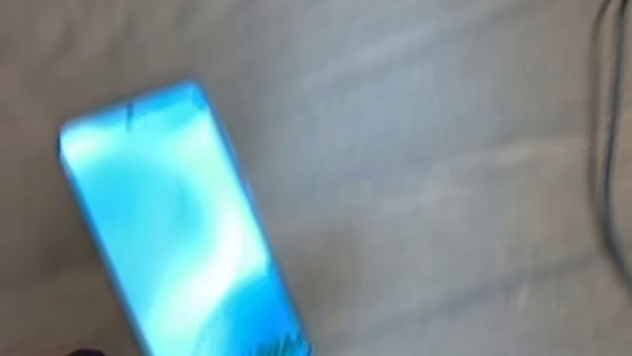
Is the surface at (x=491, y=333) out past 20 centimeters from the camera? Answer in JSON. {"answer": true}
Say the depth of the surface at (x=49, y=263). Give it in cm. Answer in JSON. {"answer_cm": 34.6}
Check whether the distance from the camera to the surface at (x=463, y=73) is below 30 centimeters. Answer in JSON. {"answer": false}
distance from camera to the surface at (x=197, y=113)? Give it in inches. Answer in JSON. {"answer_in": 13.3}
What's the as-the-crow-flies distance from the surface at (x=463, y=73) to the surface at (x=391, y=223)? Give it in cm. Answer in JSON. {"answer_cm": 9.4}
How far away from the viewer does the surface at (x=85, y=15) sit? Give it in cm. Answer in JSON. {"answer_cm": 34.6}
